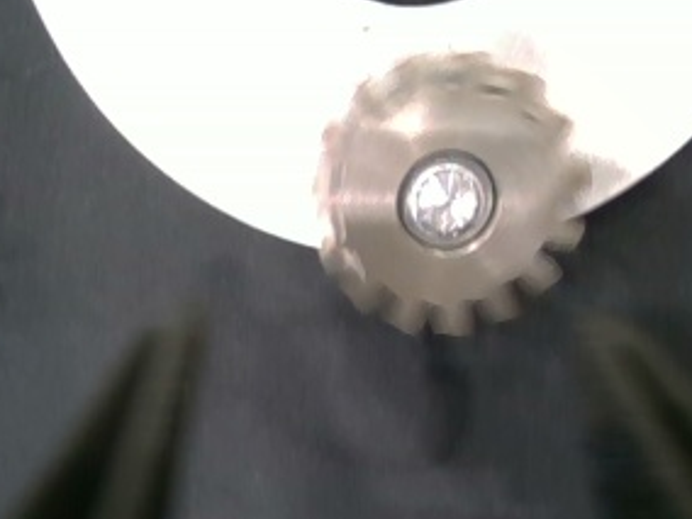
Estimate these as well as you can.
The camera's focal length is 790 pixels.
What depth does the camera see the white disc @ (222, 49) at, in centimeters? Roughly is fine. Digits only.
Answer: 14
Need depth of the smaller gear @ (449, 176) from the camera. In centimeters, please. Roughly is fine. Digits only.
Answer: 12
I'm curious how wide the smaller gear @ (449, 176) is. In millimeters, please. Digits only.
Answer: 39
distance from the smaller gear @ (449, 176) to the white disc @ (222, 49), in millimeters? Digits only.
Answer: 49
